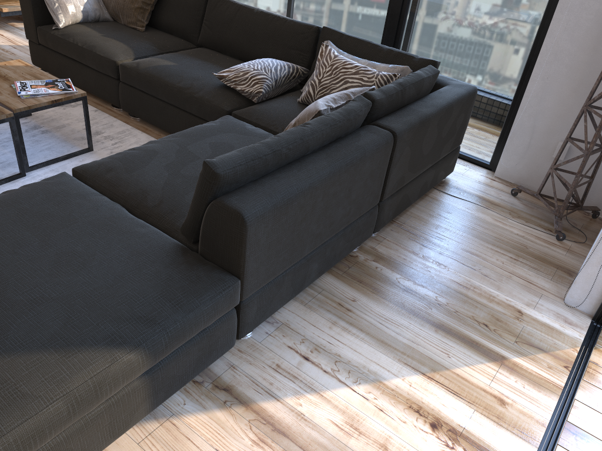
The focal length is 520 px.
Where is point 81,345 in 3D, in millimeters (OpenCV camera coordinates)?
(-583, 298, 1384)

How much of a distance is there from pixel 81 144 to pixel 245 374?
1.93 m

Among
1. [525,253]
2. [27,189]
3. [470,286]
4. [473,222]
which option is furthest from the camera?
[473,222]

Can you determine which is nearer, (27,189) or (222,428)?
(222,428)

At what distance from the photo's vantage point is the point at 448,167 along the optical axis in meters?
3.12

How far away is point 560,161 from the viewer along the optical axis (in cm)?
308

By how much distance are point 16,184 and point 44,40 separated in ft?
5.08

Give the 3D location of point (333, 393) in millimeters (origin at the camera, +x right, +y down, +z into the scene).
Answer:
(111, 555, 1803)

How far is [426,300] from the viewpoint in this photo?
2.27 metres

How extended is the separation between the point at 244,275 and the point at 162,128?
6.03 feet

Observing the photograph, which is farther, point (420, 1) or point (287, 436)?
point (420, 1)

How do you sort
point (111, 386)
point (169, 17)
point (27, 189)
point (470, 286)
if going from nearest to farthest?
point (111, 386), point (27, 189), point (470, 286), point (169, 17)

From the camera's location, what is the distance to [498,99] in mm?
3232

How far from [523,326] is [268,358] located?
1102 mm

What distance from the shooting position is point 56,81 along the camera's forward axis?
284cm

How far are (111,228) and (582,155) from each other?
2309mm

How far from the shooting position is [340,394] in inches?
71.0

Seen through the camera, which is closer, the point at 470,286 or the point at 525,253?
the point at 470,286

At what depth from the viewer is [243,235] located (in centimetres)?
164

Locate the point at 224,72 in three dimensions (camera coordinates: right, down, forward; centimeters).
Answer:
(-44, -93, 301)

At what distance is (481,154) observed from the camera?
3.44 metres

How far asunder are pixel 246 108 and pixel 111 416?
6.15 feet

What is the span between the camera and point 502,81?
3.18 metres
